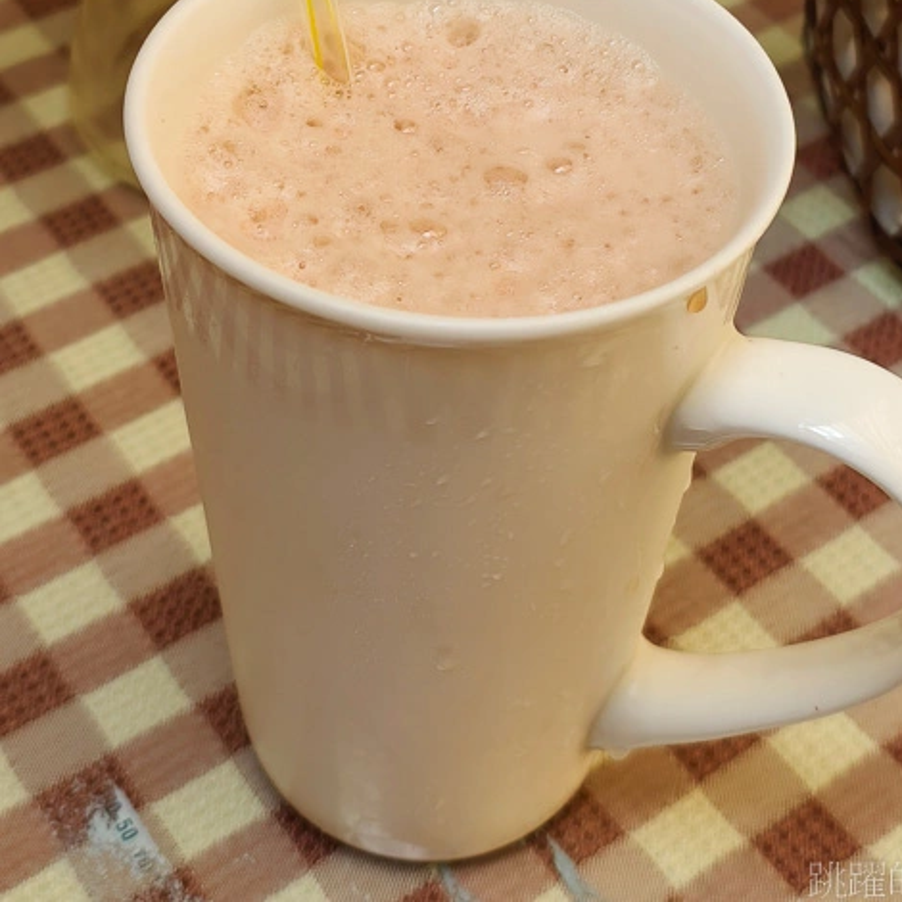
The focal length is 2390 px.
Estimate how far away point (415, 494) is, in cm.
33.8
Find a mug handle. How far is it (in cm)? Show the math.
Location: (870, 448)
Opposite edges: (724, 735), (897, 379)
Size in pixels = sqrt((897 - 724)**2 + (735 - 379)**2) = 396 px
Actual size ~ 5.7 cm
Depth = focal length * actual size / size in pixels = 2390 * 5.7 / 396 = 34.4 cm
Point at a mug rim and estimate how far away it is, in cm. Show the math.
Location: (446, 323)
Opposite edges: (129, 156), (785, 190)
Size in pixels = sqrt((785 - 129)**2 + (190 - 156)**2) = 657 px
Actual size ~ 8.8 cm
Depth = focal length * actual size / size in pixels = 2390 * 8.8 / 657 = 32.0 cm
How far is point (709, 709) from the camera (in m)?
0.383
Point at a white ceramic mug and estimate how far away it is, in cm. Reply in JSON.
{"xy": [503, 453], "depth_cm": 33.4}
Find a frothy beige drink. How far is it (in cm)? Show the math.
Location: (461, 162)
Opposite edges: (189, 142), (734, 181)
Size in pixels = sqrt((734 - 189)**2 + (181 - 142)**2) = 546 px
Actual size ~ 8.4 cm
Depth = focal length * actual size / size in pixels = 2390 * 8.4 / 546 = 36.8 cm
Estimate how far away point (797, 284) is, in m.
0.528
